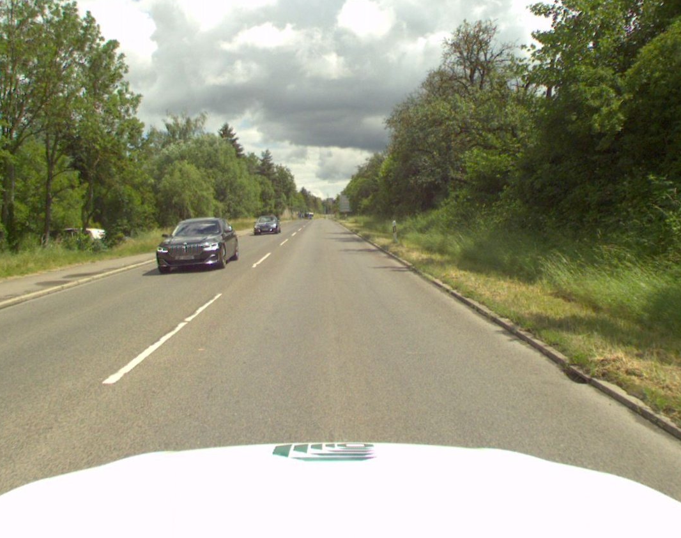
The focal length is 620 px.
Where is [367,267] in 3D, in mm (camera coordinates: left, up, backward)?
(-692, 97, -17533)

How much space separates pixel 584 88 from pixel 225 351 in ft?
36.2

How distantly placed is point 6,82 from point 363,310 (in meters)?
23.7

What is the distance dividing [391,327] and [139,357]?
3.30 m

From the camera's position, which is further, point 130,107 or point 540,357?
point 130,107

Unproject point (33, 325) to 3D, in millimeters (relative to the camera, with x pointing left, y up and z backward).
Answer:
(4699, -836, -9364)

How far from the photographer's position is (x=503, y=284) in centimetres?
1227

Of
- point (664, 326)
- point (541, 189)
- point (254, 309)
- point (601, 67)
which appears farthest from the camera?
point (541, 189)

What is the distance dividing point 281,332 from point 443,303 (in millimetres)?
3385

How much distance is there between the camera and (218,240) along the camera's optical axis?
18.1 m

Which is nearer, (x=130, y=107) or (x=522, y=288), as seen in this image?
(x=522, y=288)

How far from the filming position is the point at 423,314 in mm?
9380

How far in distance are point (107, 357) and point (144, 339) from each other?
2.97 feet

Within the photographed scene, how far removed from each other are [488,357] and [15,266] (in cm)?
1635

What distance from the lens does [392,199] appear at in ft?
170

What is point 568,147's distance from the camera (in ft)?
51.9

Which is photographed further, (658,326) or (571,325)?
(658,326)

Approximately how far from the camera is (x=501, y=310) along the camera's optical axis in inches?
345

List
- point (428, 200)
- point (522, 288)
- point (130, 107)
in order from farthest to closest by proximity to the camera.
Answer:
1. point (428, 200)
2. point (130, 107)
3. point (522, 288)

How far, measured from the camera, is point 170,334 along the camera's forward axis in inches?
313

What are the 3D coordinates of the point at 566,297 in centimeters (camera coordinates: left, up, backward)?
(-384, -44, -1092)

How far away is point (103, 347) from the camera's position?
723 centimetres

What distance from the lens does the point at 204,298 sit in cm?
1116
